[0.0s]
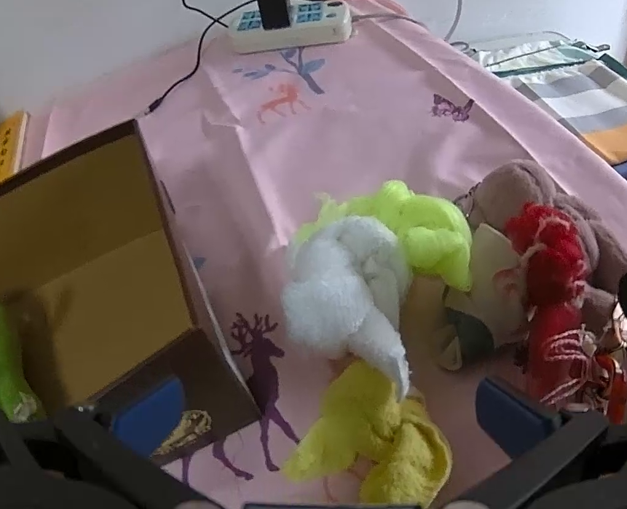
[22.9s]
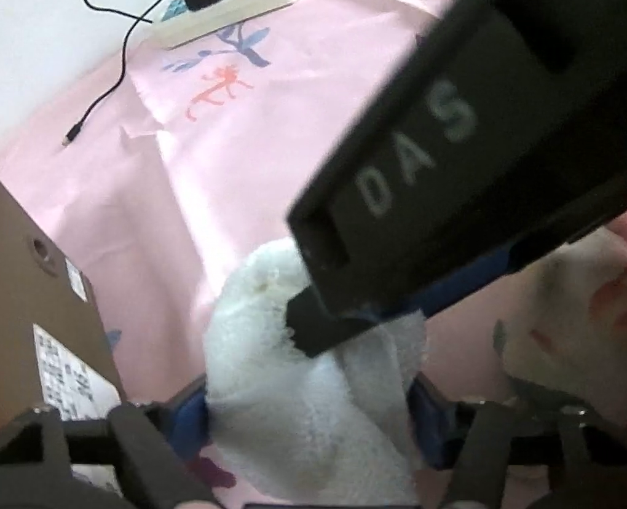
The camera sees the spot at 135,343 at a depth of 21.9 cm.
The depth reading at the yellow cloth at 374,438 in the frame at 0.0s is 22.2 cm.
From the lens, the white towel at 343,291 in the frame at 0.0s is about 25.2 cm away.
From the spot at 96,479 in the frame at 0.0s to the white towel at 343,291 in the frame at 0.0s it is 19.3 cm.
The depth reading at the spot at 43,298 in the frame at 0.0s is 34.2 cm.
